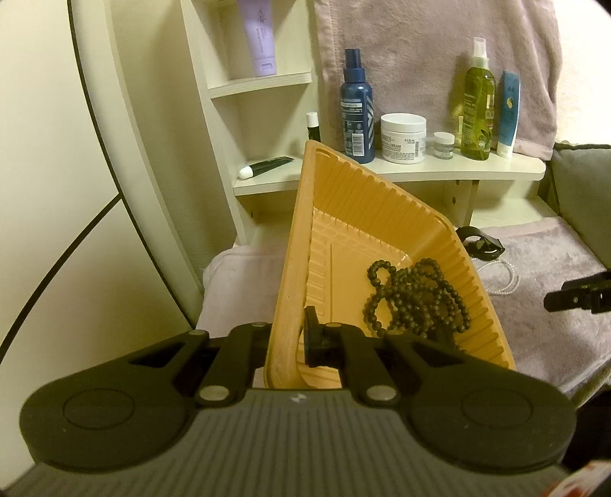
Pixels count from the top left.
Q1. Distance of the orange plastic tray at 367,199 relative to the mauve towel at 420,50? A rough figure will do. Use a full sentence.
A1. The segment joining the mauve towel at 420,50 and the orange plastic tray at 367,199 has a length of 23 cm.

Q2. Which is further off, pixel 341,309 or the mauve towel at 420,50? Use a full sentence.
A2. In terms of distance to the camera, between pixel 341,309 and the mauve towel at 420,50 the larger belongs to the mauve towel at 420,50.

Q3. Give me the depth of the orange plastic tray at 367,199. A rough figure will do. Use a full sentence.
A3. The depth of the orange plastic tray at 367,199 is 31 cm.

